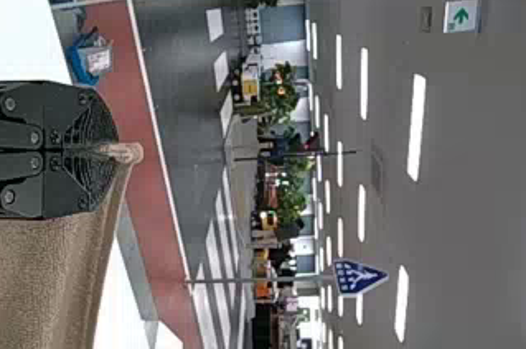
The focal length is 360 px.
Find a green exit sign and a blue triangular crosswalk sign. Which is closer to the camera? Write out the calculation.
Green exit sign: at (460, 15), depth ~ 269.0 cm
Blue triangular crosswalk sign: at (360, 279), depth ~ 340.7 cm
Compare the depths: 269.0 < 340.7
Closer to the camera: green exit sign
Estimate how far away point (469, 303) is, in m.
3.347
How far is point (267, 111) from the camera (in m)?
9.186
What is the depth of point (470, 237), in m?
3.200
